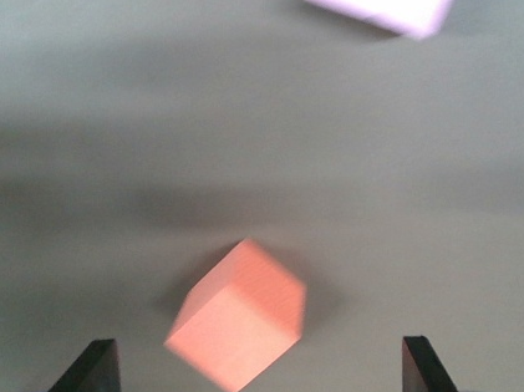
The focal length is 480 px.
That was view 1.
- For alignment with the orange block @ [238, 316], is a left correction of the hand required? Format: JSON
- {"answer": true}
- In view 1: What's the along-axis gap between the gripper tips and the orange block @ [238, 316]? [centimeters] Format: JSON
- {"answer_cm": 13.3}
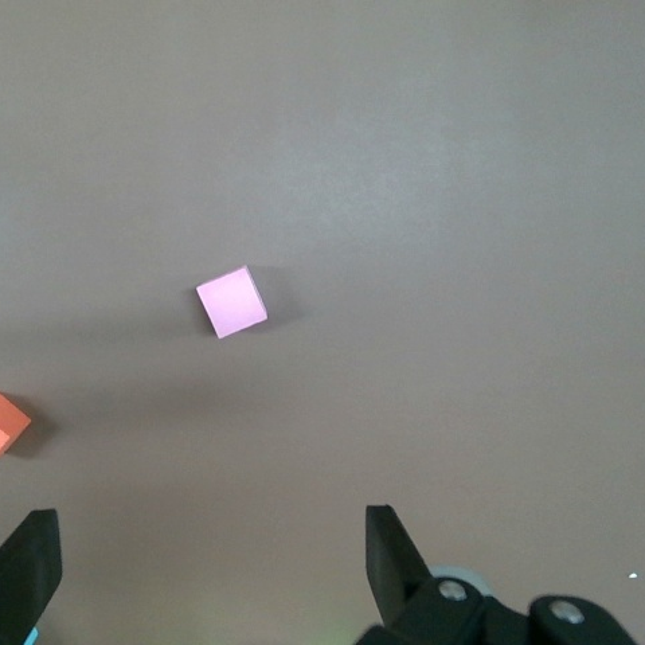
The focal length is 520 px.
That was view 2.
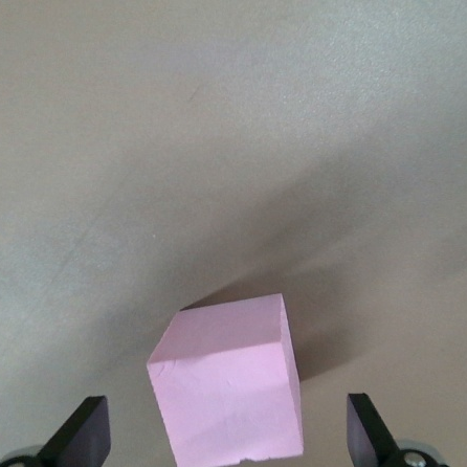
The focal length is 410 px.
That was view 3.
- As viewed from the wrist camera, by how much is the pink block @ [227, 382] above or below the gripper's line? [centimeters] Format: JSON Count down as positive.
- {"down_cm": -0.3}
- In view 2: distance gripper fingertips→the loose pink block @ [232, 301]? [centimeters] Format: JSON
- {"answer_cm": 42.4}
